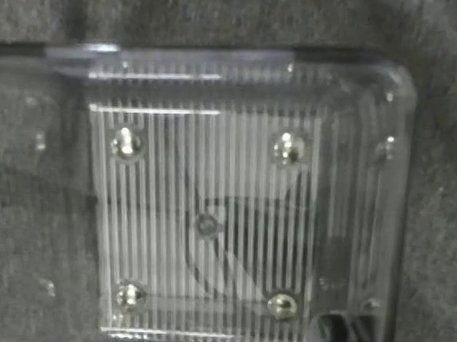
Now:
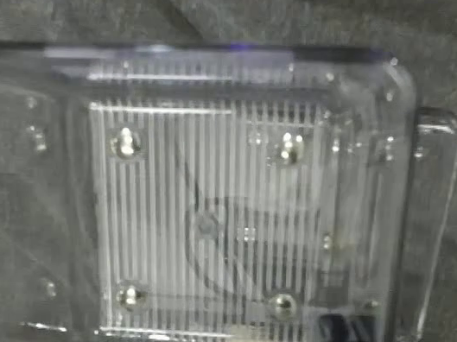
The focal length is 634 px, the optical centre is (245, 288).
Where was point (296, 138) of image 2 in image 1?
moved
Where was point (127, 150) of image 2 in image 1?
moved
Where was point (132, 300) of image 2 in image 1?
moved
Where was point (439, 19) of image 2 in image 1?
out of view
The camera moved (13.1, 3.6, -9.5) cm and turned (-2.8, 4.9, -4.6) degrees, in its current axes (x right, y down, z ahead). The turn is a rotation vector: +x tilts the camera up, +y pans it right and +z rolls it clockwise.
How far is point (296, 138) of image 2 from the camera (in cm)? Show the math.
In image 1: it moved, so can't triangulate
Depth by eye ≈ 17.4 cm
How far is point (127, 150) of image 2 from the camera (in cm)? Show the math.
In image 1: it moved, so can't triangulate
Depth by eye ≈ 17.9 cm
